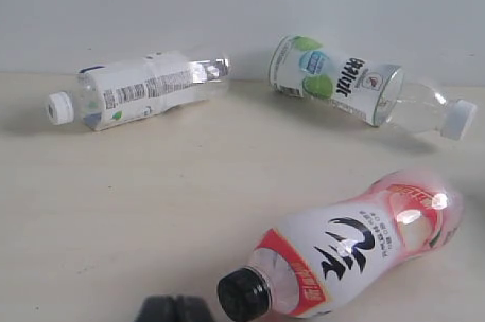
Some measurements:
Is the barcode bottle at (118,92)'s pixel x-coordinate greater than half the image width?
no
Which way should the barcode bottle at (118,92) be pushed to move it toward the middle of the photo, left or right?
right
